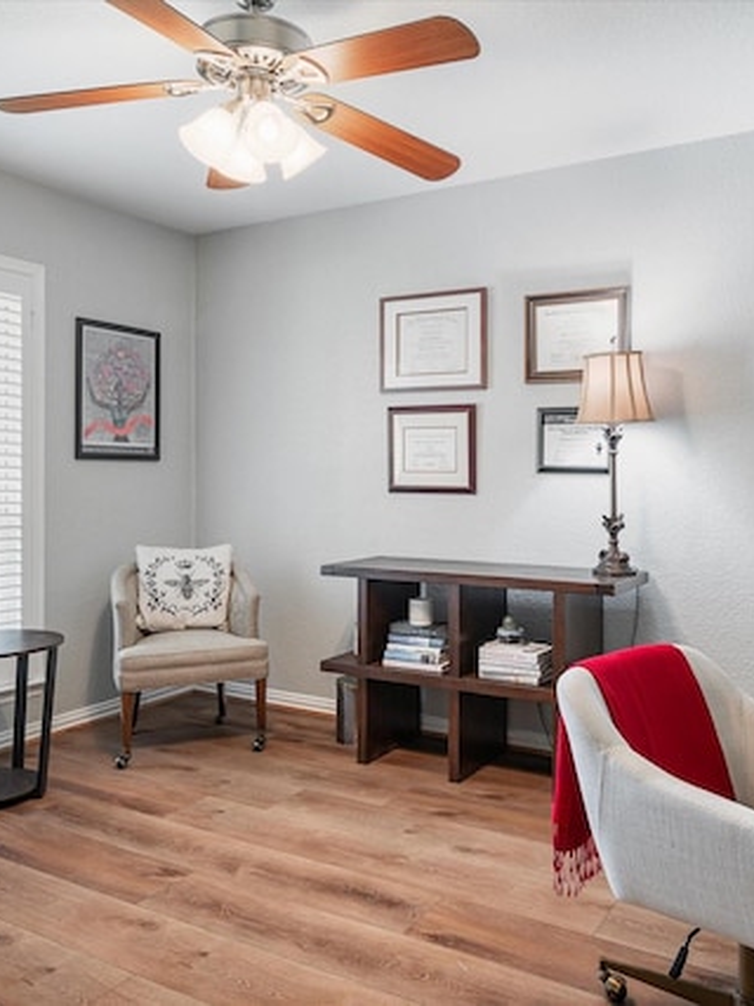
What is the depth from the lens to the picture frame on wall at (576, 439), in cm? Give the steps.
Opposite edges: (536, 440), (604, 441)
True size parallel to the image plane ~ 28.5 cm
Size in pixels = sqrt((604 - 536)**2 + (441 - 440)**2) = 68 px
Focal length ~ 920 px
Distance = focal length * true size / size in pixels = 920 * 28.5 / 68 = 385.6 cm
